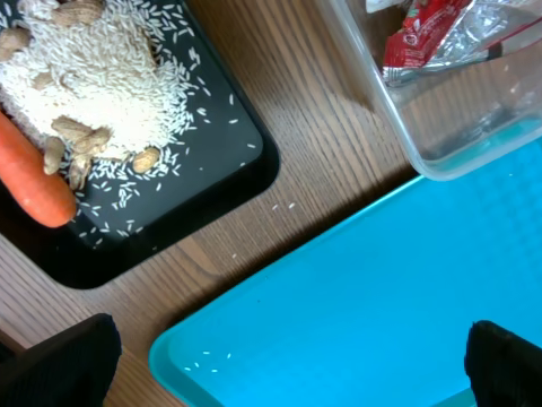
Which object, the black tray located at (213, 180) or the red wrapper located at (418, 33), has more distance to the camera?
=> black tray
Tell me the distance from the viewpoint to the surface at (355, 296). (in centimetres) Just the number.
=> 34.3
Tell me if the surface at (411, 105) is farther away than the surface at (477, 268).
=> no
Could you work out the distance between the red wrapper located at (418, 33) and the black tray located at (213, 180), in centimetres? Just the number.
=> 17.2
